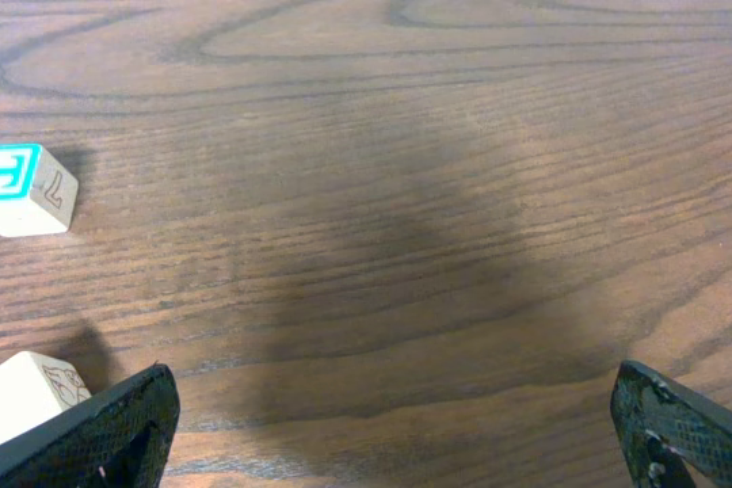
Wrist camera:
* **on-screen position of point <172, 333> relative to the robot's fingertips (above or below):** above
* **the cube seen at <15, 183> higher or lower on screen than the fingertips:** higher
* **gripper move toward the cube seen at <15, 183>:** 15.7 cm left, 1.7 cm up, 10.4 cm forward
